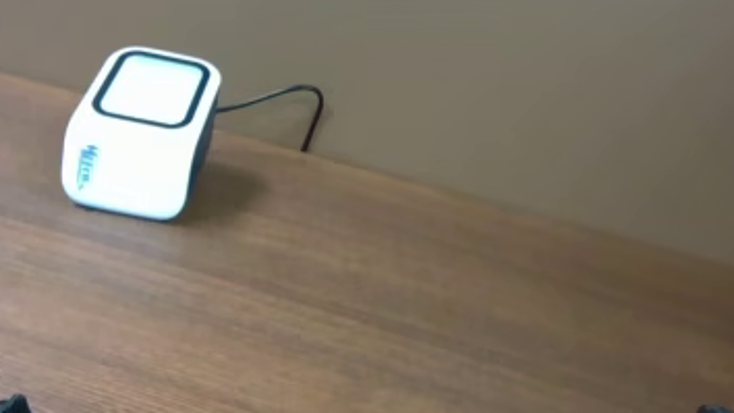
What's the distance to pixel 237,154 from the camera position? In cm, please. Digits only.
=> 59.9
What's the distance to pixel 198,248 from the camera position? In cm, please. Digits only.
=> 45.8
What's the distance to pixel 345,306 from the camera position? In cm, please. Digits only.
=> 43.5
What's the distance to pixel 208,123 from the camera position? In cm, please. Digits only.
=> 49.1
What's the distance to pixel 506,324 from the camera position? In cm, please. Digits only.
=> 45.5
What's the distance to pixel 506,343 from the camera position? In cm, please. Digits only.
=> 43.6
